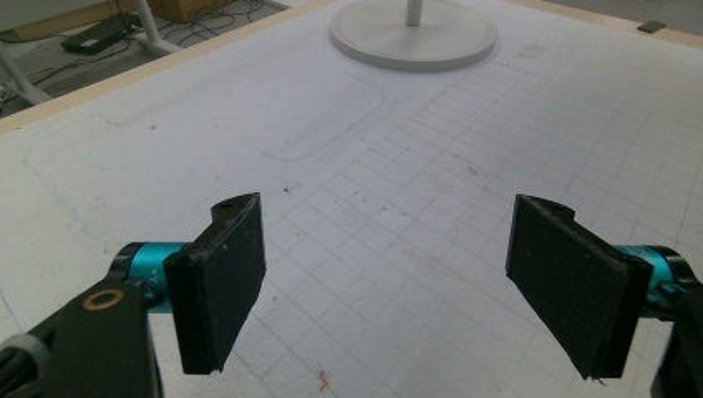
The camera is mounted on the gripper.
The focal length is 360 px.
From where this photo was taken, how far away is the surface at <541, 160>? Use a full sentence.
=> The distance between the lens and the surface at <541, 160> is 0.293 m.
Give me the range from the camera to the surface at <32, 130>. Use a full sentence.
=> The distance between the lens and the surface at <32, 130> is 0.325 m.
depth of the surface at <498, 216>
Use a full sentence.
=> The z-distance from the camera to the surface at <498, 216> is 0.252 m.
